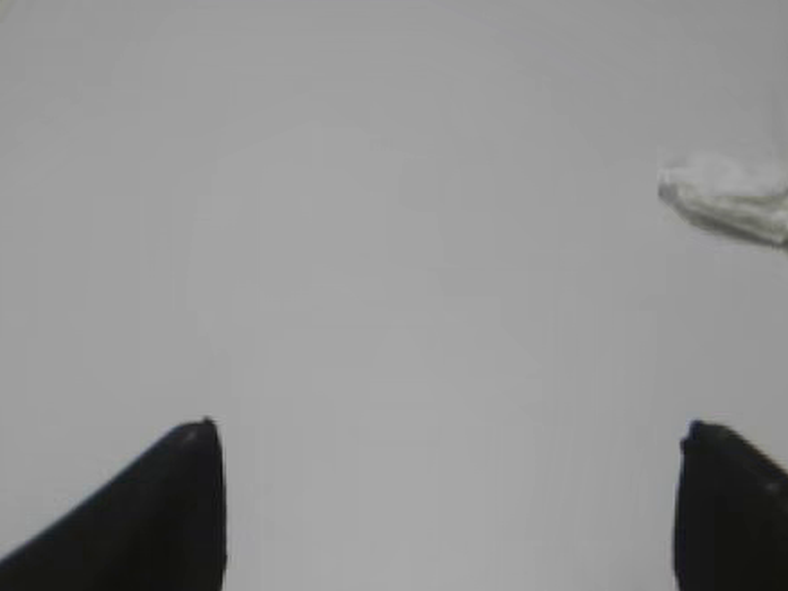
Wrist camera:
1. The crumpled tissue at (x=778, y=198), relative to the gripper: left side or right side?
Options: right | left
right
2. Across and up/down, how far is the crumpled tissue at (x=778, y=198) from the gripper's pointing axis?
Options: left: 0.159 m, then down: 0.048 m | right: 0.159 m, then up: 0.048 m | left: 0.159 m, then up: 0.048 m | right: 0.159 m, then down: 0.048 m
right: 0.159 m, then down: 0.048 m
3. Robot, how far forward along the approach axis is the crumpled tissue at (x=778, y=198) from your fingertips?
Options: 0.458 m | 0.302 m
0.302 m
